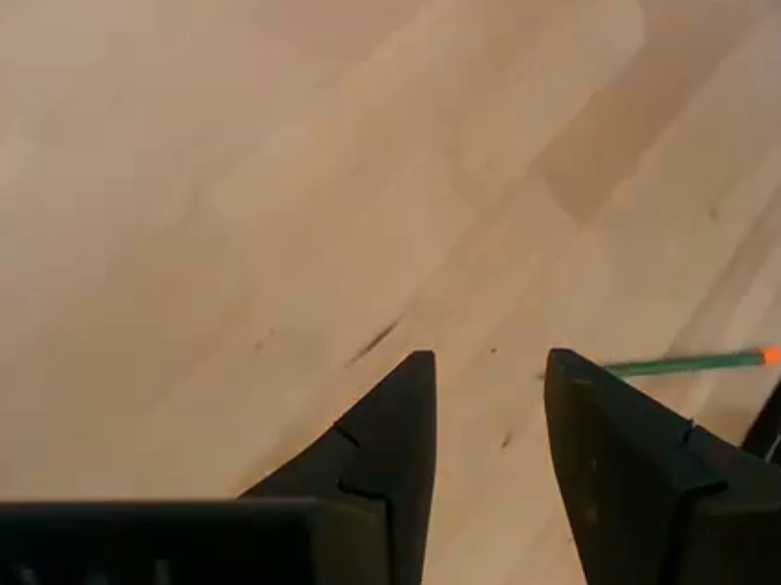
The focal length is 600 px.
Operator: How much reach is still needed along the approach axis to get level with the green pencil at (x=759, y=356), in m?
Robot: Moving straight along its axis, the tool tip reaches the level of the green pencil at (x=759, y=356) after 0.249 meters.
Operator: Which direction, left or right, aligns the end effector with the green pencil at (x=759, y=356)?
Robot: For alignment with the green pencil at (x=759, y=356), the direction of travel is right.
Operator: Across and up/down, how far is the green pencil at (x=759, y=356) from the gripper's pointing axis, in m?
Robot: In the gripper's own frame, pointing the fingers straight at the green pencil at (x=759, y=356) calls for a shift of 0.203 meters right and 0.123 meters down.
